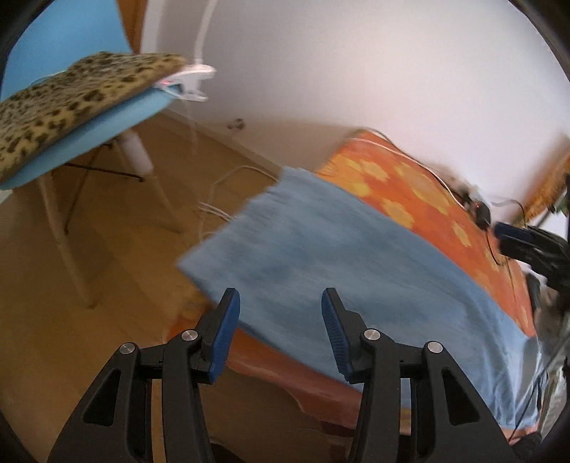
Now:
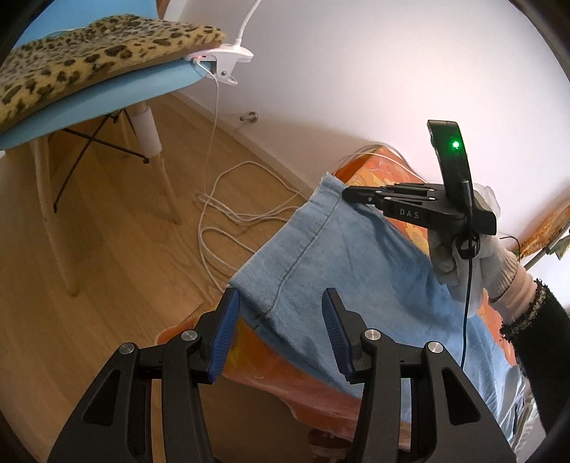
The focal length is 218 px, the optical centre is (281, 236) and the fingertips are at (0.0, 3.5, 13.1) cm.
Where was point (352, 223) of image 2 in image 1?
[314, 207]
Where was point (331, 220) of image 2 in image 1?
[289, 207]
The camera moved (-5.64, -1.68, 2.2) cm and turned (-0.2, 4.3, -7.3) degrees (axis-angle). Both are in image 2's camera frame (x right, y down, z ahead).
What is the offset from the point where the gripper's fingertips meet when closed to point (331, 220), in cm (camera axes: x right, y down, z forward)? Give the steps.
Same point in image 1: (289, 207)
Lens distortion: small
Corrected for the turn = (289, 207) rotated by (0.2, -4.3, 7.3) degrees = (276, 206)
Parallax in x = 276 - 331 = -55 px
Pixels from centre = 276 - 281 = -5 px
Depth = (focal length · move right - pixels from centre · move ahead) / parallax = (218 · (-5.64) - (-5) · 2.2) / (-55) = (-1229.52 - (-11)) / (-55) = -1218.52 / (-55) = 22.2 cm
Right of the camera = (x - centre x) · depth / focal length = (331 - 281) · 22.2 / 218 = 5.1 cm
Down from the camera = (y - centre y) · depth / focal length = (220 - 236) · 22.2 / 218 = -1.6 cm
From the fingertips = (right, down, depth) - fingertips = (5.1, -1.6, 22.2) - (0.0, 3.5, 13.1) = (5.1, -5.1, 9.1) cm
If I closed now, would that point be between the fingertips? no
